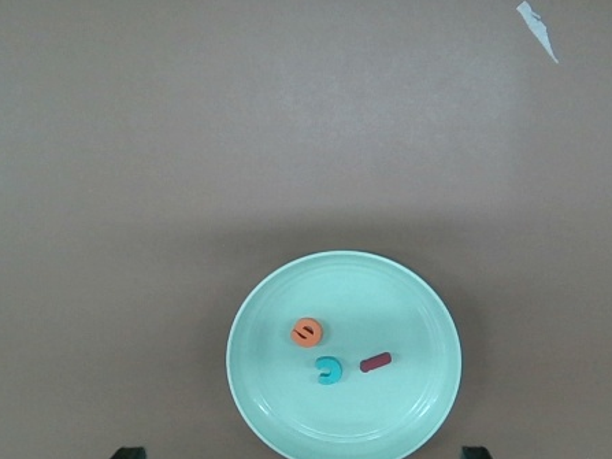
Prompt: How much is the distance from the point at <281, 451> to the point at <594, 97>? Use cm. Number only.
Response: 39.3

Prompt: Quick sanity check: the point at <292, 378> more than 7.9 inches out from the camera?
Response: Yes.

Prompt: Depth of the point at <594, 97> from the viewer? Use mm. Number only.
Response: 415

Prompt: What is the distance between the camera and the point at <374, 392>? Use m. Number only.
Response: 0.460

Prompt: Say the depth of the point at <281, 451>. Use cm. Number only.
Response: 45.3

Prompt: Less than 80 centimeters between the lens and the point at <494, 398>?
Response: Yes.

